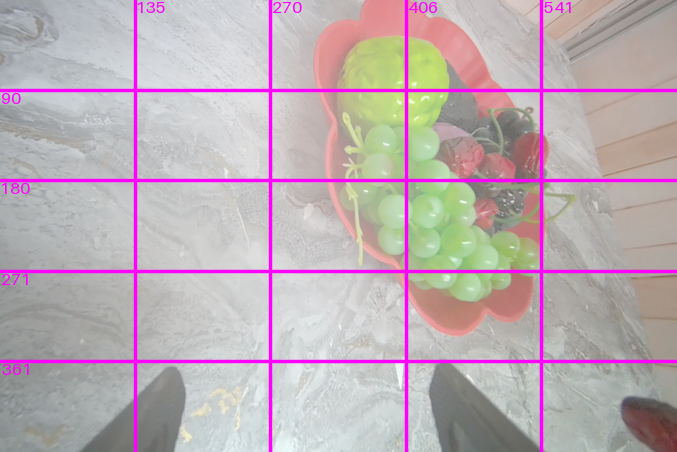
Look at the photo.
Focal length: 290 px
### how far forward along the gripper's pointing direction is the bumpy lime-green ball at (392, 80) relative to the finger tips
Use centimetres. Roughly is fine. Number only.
13

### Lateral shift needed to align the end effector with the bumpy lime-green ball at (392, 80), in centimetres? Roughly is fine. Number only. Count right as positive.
6

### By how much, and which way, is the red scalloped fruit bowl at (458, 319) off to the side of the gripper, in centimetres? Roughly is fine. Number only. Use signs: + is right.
10

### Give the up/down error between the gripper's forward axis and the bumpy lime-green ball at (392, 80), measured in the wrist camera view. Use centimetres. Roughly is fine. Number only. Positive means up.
8

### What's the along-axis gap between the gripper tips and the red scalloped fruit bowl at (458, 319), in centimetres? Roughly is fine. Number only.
8

